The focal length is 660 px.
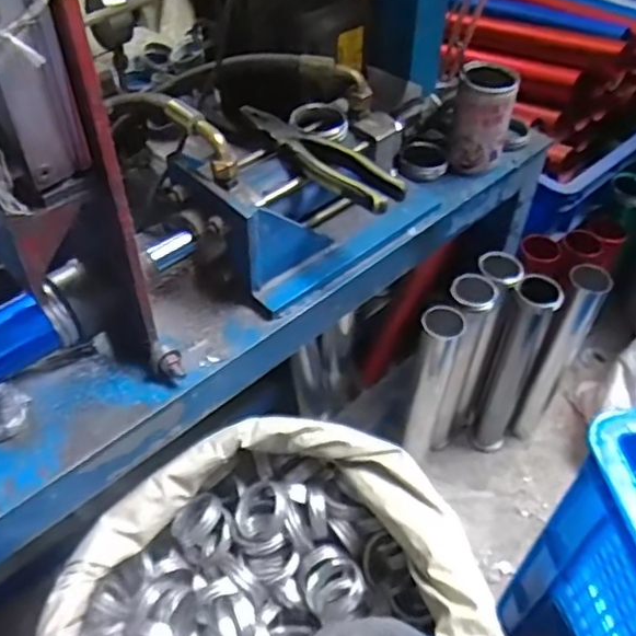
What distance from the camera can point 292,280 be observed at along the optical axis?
65.9 centimetres

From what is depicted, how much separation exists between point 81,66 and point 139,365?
11.14 inches

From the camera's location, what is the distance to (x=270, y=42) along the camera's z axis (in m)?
0.804

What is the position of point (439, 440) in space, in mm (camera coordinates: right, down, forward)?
(199, 201, 1095)

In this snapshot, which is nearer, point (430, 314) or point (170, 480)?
point (170, 480)

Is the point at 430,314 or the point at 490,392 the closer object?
the point at 430,314

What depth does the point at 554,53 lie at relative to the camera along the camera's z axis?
0.961 m

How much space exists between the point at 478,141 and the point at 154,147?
40.9cm

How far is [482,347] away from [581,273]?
0.535 ft

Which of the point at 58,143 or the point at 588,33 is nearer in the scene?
the point at 58,143

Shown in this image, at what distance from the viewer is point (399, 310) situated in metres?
1.088

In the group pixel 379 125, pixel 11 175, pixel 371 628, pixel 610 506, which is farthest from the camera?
pixel 379 125

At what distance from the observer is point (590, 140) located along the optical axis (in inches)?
42.39

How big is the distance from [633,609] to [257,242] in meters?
0.445

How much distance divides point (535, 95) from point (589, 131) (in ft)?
0.403

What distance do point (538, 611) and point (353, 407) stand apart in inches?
15.12

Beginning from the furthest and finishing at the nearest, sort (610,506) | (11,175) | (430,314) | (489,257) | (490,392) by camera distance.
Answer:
1. (490,392)
2. (489,257)
3. (430,314)
4. (610,506)
5. (11,175)

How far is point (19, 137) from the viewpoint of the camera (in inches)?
15.09

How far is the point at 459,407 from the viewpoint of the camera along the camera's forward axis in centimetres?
104.6

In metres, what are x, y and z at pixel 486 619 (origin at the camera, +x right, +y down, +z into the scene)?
(0.138, 0.247, 0.550)

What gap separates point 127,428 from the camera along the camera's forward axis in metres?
0.548

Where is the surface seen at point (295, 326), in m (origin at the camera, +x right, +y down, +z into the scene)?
(-0.023, 0.009, 0.652)

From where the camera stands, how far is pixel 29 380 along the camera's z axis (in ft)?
1.882
